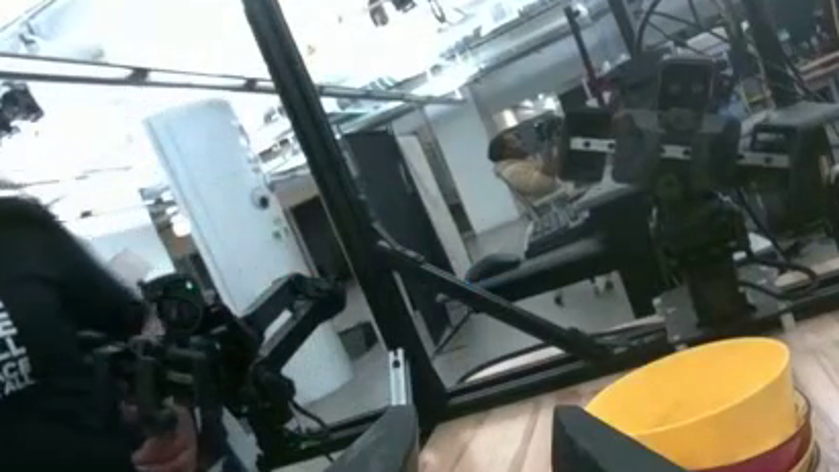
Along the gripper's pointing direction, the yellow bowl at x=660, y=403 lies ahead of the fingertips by 285 mm.
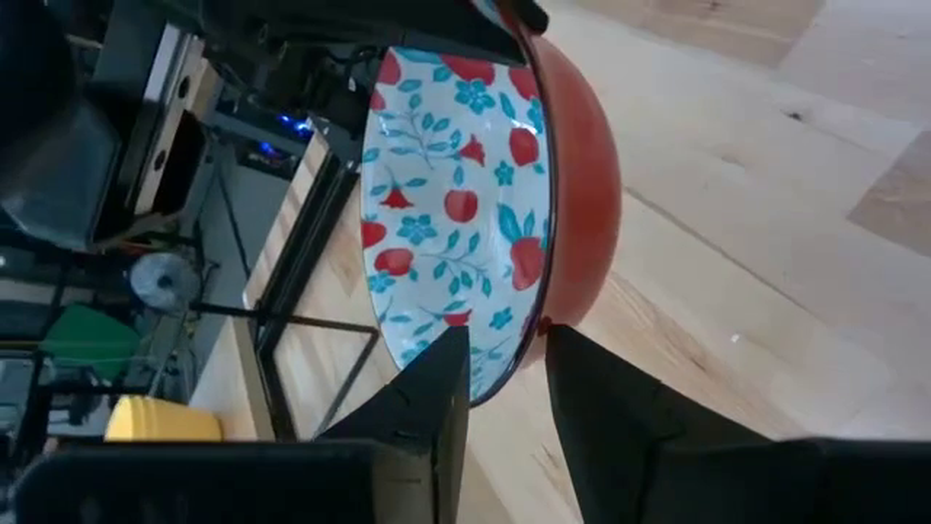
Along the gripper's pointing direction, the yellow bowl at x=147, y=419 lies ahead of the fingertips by 157 mm.
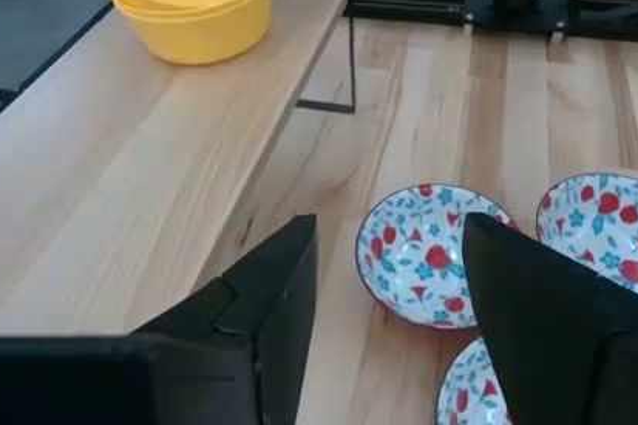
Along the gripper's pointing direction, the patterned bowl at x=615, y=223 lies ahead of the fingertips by 261 mm.
